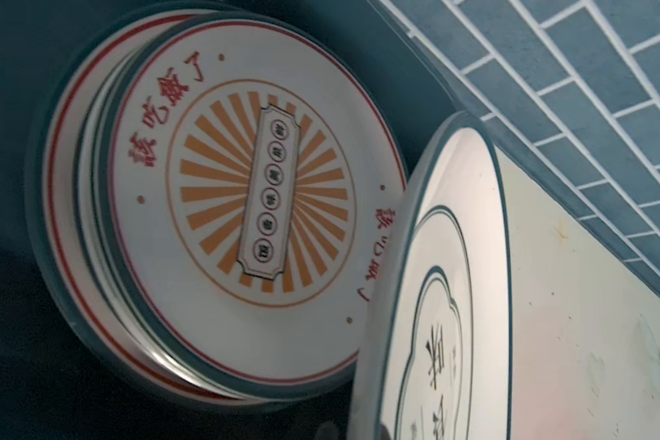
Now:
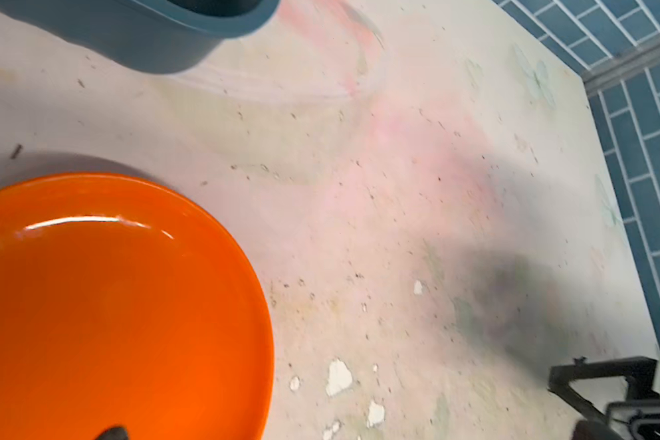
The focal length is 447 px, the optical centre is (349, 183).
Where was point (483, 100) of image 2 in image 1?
[602, 408]
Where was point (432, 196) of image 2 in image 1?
out of view
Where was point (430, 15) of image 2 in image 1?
[558, 304]
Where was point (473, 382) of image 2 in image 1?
out of view
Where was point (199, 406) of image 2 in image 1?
out of view
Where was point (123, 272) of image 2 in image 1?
out of view
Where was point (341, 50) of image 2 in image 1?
hidden
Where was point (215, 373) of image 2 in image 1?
out of view
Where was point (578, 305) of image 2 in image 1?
out of view
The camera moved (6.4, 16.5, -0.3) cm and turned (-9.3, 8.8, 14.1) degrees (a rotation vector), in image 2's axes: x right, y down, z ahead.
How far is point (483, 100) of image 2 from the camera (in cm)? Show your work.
In image 1: (602, 408)
Lens distortion: small, but non-square pixels can throw off triangulation
Estimated depth ≈ 52.0 cm
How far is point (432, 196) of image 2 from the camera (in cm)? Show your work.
In image 1: out of view, so can't triangulate
Estimated depth ≈ 39.0 cm
